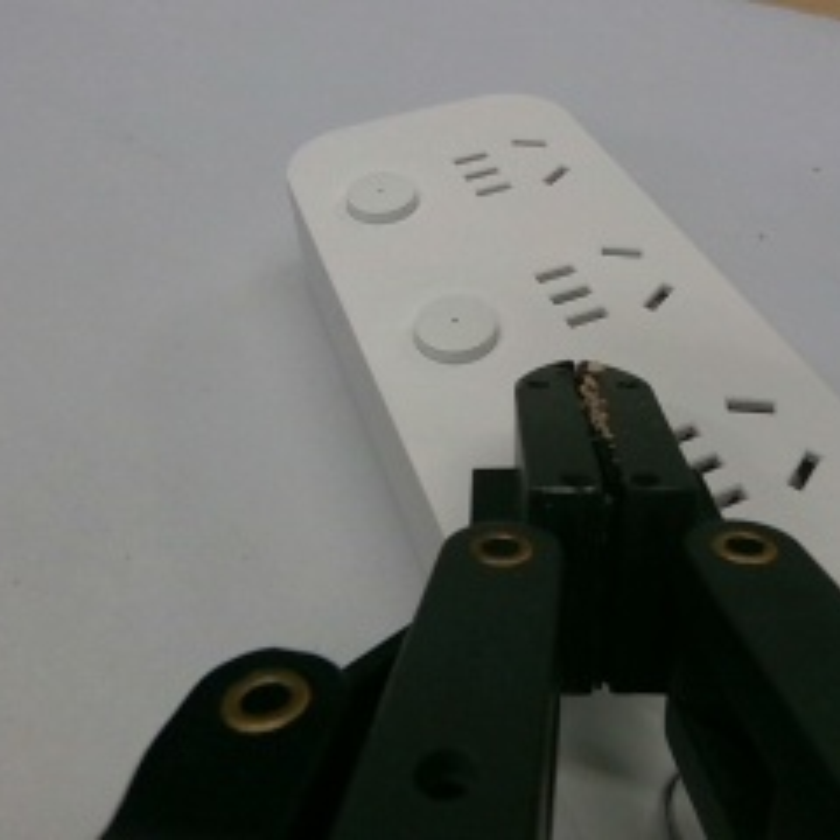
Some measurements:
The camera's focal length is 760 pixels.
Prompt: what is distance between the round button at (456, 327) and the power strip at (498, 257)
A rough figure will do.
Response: approximately 21 millimetres

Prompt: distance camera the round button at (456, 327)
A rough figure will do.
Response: approximately 129 millimetres

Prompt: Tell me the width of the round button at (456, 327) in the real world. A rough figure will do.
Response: approximately 14 millimetres

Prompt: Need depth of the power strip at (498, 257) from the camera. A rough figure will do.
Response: approximately 142 millimetres

